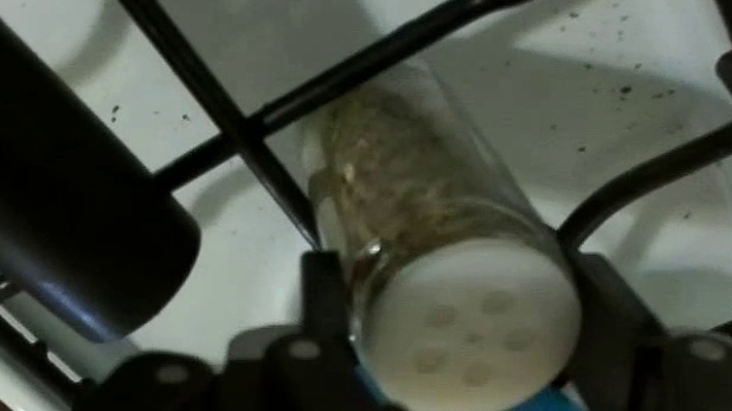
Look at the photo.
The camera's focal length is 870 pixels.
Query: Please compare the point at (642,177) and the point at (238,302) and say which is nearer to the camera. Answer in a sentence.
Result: Out of the point at (642,177) and the point at (238,302), closest to the camera is the point at (642,177).
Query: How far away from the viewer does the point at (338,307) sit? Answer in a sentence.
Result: The z-distance from the camera to the point at (338,307) is 141mm.
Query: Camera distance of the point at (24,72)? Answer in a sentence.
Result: The estimated depth of the point at (24,72) from the camera is 169mm.
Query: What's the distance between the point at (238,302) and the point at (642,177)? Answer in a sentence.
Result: A string stretched from the point at (238,302) to the point at (642,177) would measure 138mm.
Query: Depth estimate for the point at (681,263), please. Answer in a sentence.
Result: In this image, the depth of the point at (681,263) is roughly 289mm.
